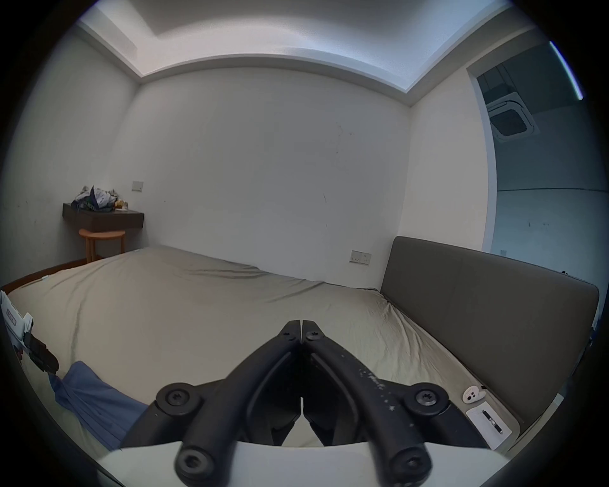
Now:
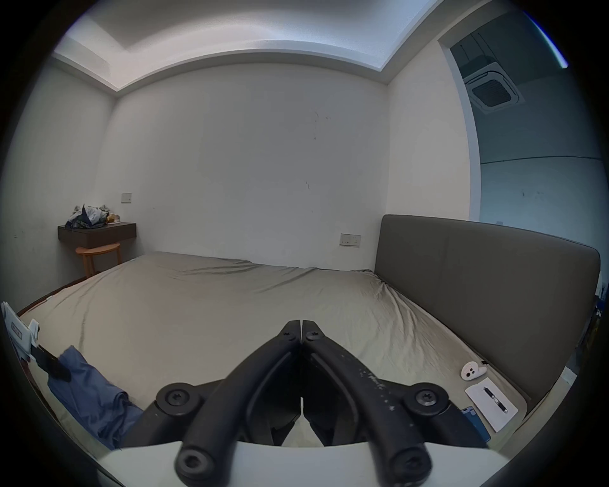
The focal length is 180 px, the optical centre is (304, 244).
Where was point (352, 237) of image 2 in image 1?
[363, 255]
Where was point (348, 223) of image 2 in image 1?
[359, 241]
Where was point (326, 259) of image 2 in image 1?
[334, 274]
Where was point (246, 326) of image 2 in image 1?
[255, 337]
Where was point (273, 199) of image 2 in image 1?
[289, 208]
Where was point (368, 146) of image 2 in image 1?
[387, 166]
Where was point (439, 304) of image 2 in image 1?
[444, 329]
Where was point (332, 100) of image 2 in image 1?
[356, 117]
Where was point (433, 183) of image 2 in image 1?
[449, 211]
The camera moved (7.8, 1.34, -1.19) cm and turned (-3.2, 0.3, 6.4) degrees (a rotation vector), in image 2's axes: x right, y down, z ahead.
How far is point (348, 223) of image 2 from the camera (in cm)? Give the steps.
Same point in image 1: (359, 241)
Lens distortion: small
With the camera's turn undone = (359, 241) rotated by (3.2, -0.3, -6.4) degrees = (357, 225)
Parallax in x = 357 − 348 = 9 px, too small to triangulate
Depth ≈ 141.4 cm
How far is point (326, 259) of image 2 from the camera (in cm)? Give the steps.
Same point in image 1: (334, 274)
Lens distortion: small
With the camera's turn undone = (334, 274) rotated by (3.2, -0.3, -6.4) degrees = (335, 260)
Parallax in x = 335 − 326 = 9 px, too small to triangulate
Depth ≈ 145.1 cm
